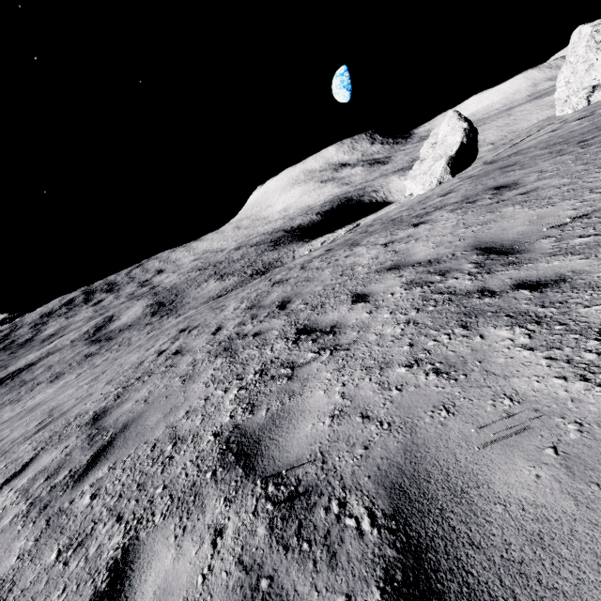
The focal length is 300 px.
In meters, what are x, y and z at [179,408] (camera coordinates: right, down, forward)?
(-1.61, 1.45, 4.02)

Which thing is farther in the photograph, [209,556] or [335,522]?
[209,556]

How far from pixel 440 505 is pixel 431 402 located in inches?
29.1

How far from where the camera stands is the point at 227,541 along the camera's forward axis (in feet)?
5.96

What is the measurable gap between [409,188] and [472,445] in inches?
1262

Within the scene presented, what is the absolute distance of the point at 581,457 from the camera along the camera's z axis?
140 cm

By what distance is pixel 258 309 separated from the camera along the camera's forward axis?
7.53 m

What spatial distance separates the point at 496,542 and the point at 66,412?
27.4 feet

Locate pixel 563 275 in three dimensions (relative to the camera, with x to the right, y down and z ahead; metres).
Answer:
(2.47, -0.23, 2.81)

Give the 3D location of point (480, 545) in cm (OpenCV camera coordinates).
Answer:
(76, 103, 127)

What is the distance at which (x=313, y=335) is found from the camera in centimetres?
424

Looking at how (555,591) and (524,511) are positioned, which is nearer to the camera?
(555,591)

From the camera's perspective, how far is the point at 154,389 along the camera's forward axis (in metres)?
5.32

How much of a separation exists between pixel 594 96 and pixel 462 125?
864 centimetres

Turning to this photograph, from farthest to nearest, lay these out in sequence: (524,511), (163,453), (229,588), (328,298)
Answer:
(328,298)
(163,453)
(229,588)
(524,511)

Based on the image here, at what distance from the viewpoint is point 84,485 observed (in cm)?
327

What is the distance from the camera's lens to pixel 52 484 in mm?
3635

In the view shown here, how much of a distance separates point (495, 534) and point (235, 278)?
77501 mm

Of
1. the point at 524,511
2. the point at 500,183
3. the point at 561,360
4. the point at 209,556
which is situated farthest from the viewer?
the point at 500,183

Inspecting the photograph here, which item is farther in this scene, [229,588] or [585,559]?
[229,588]

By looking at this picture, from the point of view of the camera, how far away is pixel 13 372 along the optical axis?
239 ft

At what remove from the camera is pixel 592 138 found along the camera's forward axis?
25.0 ft

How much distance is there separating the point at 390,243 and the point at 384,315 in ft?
13.5
